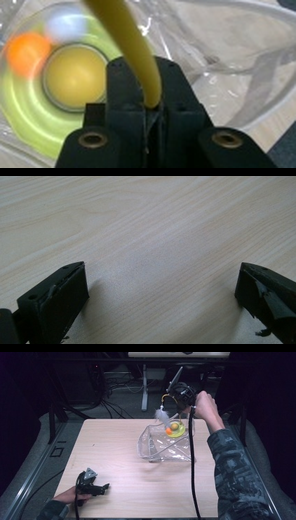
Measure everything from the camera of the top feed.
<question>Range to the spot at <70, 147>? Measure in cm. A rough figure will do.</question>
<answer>About 7cm.</answer>
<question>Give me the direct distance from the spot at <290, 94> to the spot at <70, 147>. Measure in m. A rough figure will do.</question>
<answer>Straight line: 0.18m.</answer>
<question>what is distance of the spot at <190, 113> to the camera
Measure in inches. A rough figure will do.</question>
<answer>The spot at <190, 113> sits about 3in away.</answer>
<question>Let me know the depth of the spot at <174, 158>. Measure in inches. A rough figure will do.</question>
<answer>Around 3in.</answer>
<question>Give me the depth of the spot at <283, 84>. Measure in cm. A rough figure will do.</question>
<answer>Somewhere near 24cm.</answer>
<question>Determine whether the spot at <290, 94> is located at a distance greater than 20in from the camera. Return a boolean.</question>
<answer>False</answer>
